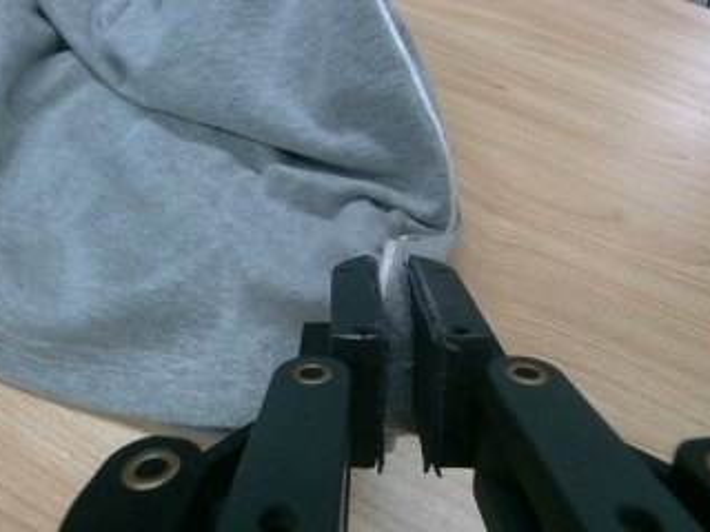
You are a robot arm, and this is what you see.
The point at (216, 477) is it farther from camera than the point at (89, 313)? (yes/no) no
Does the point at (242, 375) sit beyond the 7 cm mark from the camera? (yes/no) yes
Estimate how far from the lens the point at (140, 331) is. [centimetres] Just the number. 15.6
